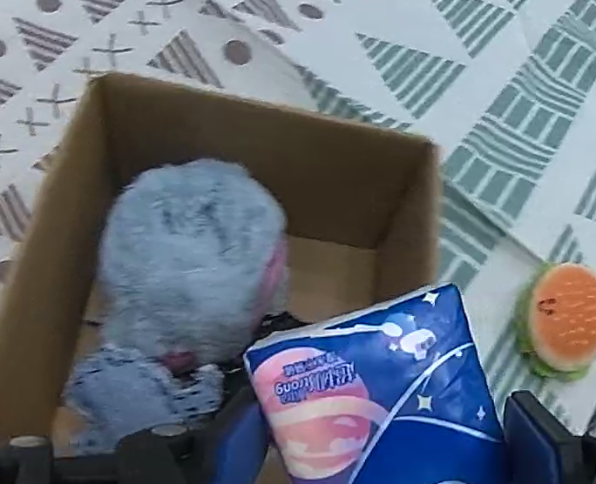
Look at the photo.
- the spot at [407, 480] depth: 13.0 cm
- camera range to the spot at [349, 41]: 43.1 cm
- real distance the spot at [143, 359] to the spot at [349, 41]: 26.9 cm
- sensor-to-spot at [567, 118] distance: 44.0 cm
- Distance (the spot at [126, 158], the spot at [508, 304]): 22.5 cm
